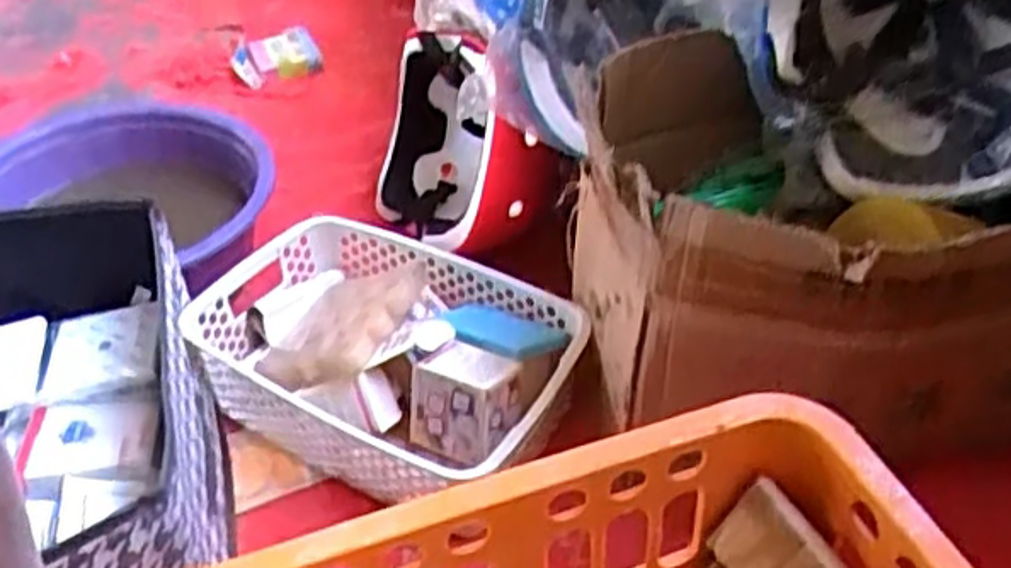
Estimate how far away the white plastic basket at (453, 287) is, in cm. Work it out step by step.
Edges: (192, 299), (548, 441)
Actual size ≈ 30.4 cm
Size in pixels = √((548 - 192)² + (441 - 299)²) = 383 px
Focal length ≈ 990 px
Depth = focal length · actual size / size in pixels = 990 · 30.4 / 383 = 78.6 cm
